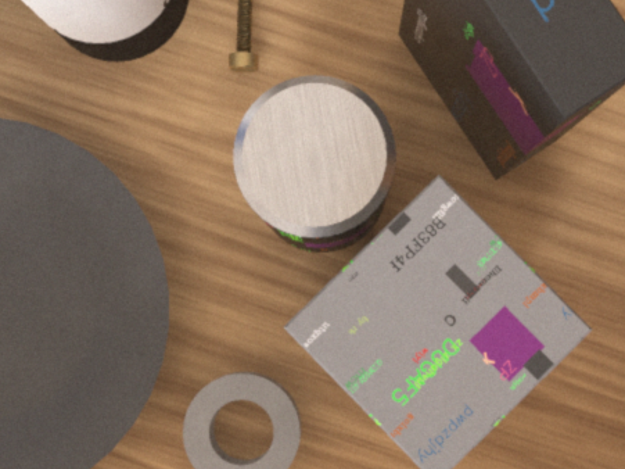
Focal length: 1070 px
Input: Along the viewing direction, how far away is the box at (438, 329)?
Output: 34.4 cm.
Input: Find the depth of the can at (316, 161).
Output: 43.0 cm.
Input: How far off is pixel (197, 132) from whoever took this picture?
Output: 55.6 cm.
